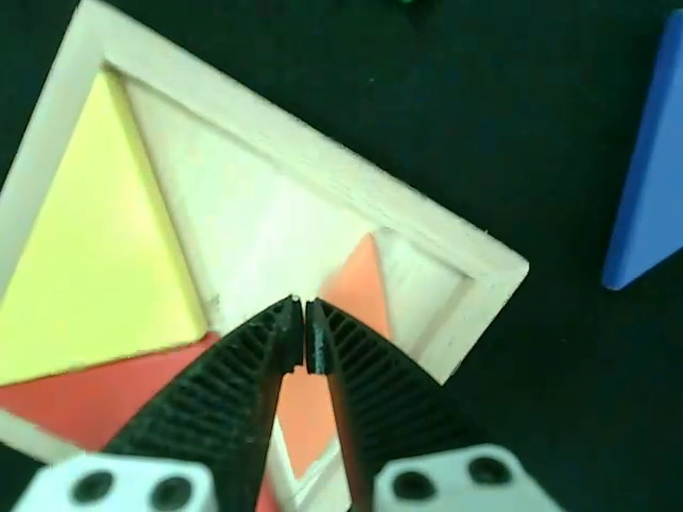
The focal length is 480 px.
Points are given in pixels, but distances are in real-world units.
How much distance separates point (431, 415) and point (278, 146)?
0.074 meters

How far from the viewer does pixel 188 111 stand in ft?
0.400

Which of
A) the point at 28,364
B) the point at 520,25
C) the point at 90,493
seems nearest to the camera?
the point at 90,493

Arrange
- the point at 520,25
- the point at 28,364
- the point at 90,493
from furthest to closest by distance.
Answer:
the point at 28,364 > the point at 520,25 > the point at 90,493

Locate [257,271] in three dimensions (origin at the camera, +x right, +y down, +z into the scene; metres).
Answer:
(-0.022, 0.006, 0.134)

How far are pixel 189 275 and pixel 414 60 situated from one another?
82 mm

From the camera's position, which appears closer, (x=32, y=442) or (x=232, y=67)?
(x=232, y=67)

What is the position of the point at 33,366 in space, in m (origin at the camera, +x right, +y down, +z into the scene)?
(-0.085, 0.033, 0.137)

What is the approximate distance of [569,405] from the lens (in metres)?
0.146

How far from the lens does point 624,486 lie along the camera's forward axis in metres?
0.154

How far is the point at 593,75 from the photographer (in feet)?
0.392

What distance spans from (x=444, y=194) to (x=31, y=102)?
108 mm

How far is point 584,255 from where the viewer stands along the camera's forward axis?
132 millimetres

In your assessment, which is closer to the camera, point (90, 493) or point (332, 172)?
point (90, 493)

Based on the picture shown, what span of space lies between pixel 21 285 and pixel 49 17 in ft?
0.229

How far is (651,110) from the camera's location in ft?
0.379

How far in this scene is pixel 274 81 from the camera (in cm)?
12.1

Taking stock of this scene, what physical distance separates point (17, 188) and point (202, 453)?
8.8cm

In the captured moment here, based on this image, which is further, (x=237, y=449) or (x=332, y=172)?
(x=332, y=172)

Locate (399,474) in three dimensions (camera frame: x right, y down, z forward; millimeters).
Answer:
(10, 35, 75)

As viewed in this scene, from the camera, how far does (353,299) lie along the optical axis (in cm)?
13.6

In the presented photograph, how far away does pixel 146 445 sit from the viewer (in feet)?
0.269

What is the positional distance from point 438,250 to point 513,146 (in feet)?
0.107
